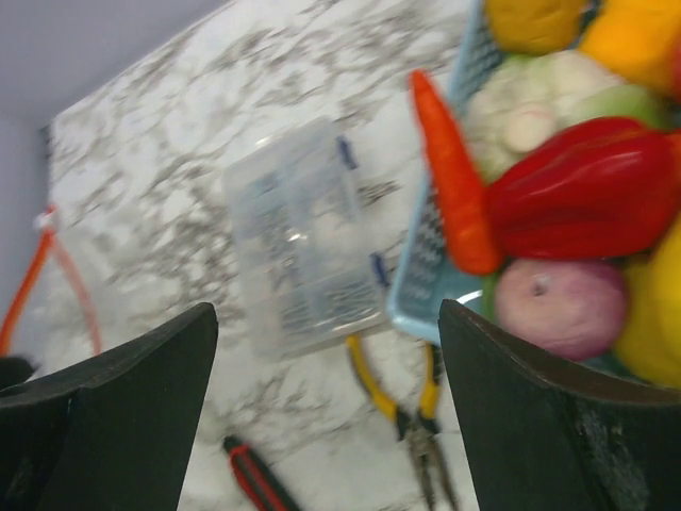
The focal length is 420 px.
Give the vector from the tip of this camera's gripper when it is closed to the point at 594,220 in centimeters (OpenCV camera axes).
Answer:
(13.8, -3.9, 6.9)

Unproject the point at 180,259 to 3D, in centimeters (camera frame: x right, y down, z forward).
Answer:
(-19.6, 0.2, 50.2)

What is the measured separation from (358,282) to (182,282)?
23.4cm

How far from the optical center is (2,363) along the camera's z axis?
0.916 feet

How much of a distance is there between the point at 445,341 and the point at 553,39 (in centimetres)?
25.0

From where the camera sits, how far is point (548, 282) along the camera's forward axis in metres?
0.247

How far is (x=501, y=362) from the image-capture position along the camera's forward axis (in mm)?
91

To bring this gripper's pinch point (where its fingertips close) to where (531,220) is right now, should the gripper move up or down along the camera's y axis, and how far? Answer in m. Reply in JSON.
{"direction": "up", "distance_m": 0.040}

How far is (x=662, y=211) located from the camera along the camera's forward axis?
0.692 feet

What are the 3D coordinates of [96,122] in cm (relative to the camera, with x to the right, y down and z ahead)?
(-37.9, -20.7, 63.5)

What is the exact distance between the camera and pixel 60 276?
603 millimetres

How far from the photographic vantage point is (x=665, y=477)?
0.050m

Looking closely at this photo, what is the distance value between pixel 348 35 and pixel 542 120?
27.4 cm

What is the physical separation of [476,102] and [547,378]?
0.899 ft

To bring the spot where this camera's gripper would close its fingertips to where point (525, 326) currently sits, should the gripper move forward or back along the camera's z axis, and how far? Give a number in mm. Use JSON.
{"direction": "forward", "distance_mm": 103}

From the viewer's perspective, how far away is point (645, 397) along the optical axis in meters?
0.062

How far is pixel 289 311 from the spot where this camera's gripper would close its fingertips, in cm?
27.3

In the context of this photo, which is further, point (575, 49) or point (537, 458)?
point (575, 49)

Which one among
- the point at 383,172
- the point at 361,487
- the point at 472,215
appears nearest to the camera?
the point at 472,215

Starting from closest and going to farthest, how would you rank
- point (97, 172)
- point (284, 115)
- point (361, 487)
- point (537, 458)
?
point (537, 458) < point (361, 487) < point (284, 115) < point (97, 172)

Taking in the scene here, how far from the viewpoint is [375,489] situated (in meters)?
0.354

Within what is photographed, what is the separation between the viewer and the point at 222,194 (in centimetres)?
49.2

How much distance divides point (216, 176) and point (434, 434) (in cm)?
37.0

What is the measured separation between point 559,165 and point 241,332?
1.120 ft

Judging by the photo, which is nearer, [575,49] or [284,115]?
[575,49]

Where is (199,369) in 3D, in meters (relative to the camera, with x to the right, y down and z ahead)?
(-0.045, 0.035, 0.131)

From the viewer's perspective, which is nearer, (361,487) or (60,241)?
(361,487)
